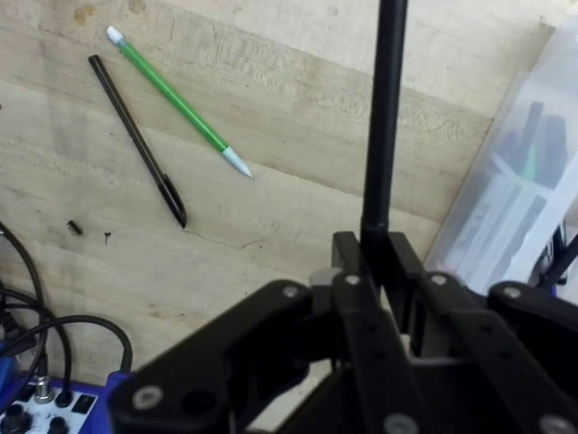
(1) The dark pen located at x=385, y=109 — depth?
Solution: 14.5 centimeters
(2) What depth does the camera see the surface at x=254, y=225 at?
Solution: 37.9 centimeters
(3) Checking: how far is the surface at x=543, y=396 from my camera right now?
Solution: 7.6 centimeters
(4) What's the depth to the surface at x=313, y=181?
Solution: 35.7 centimeters
(5) How far would I have to move to get from the surface at x=155, y=205 to the dark pen located at x=385, y=109 in a straight line?
Solution: 27.5 centimeters
(6) Could you estimate how far the surface at x=155, y=205 is from the camera?
Solution: 37.7 centimeters
(7) Calculate the distance from the surface at x=254, y=225 to the surface at x=313, y=181.
Solution: 6.6 centimeters
